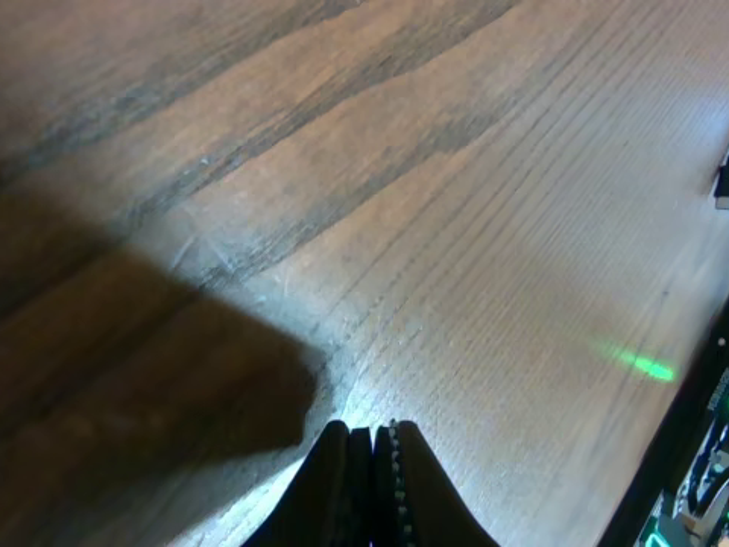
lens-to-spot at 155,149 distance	6.1cm
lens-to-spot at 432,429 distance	13.1cm
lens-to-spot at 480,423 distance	15.1cm
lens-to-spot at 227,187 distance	6.9cm
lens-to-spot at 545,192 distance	13.5cm
